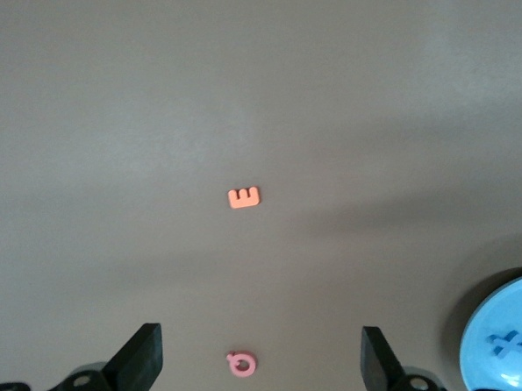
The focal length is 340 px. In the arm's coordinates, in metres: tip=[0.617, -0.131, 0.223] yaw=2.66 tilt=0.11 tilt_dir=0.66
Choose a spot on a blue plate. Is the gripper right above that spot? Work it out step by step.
Blue plate: at (511, 339)
Where the gripper would land: (283, 231)
Gap right in the image ≈ 0.264 m
Gap up in the image ≈ -0.131 m
Image right, in the arm's axes = (cos(yaw), sin(yaw)) = (cos(2.66), sin(2.66)) = (-0.886, 0.463)
Image up, in the arm's axes = (-sin(yaw), cos(yaw)) = (-0.463, -0.886)
Move = gap right * image right + gap up * image up = 0.264 * (-0.886, 0.463) + (-0.131) * (-0.463, -0.886) = (-0.173, 0.238) m
New position = tip + move = (0.617, -0.131) + (-0.173, 0.238) = (0.444, 0.107) m
Length of the move = sqrt((-0.173)^2 + 0.238^2) = 0.294 m
Lined up (within 0.02 m)? 0.294 >= 0.02, so no
